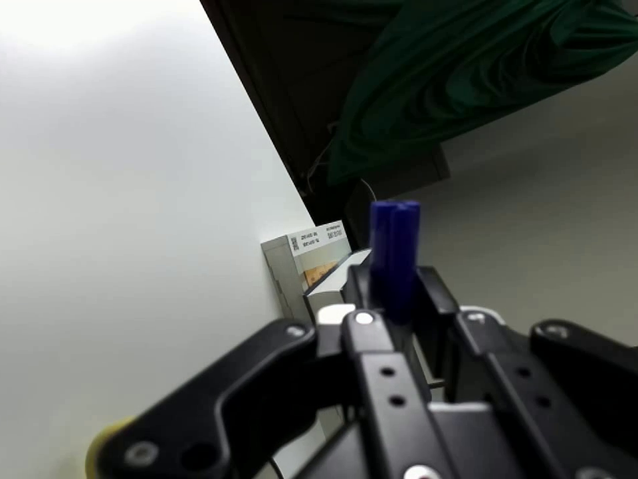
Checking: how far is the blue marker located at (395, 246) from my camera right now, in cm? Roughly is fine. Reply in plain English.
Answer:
The blue marker located at (395, 246) has a depth from the camera of 15 cm.
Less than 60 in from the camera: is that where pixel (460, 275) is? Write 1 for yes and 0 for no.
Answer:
0
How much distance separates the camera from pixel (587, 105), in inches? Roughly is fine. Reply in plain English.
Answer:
The camera sees pixel (587, 105) at a depth of 108 in.
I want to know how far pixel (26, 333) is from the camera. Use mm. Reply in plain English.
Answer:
In camera coordinates, pixel (26, 333) has a depth of 259 mm.
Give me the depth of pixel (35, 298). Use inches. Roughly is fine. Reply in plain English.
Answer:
From the lens, pixel (35, 298) is about 11 in away.
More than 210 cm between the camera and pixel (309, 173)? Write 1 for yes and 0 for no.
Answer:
1
